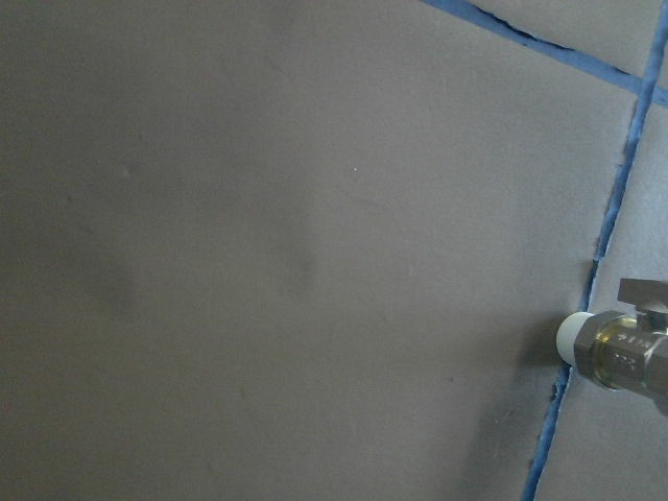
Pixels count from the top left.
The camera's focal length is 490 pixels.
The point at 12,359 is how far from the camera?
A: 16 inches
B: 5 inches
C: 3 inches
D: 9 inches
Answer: D: 9 inches
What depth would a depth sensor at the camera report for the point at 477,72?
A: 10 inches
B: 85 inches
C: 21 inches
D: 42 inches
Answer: A: 10 inches
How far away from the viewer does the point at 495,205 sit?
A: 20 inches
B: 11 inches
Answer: B: 11 inches
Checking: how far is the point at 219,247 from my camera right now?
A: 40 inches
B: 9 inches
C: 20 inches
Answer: B: 9 inches
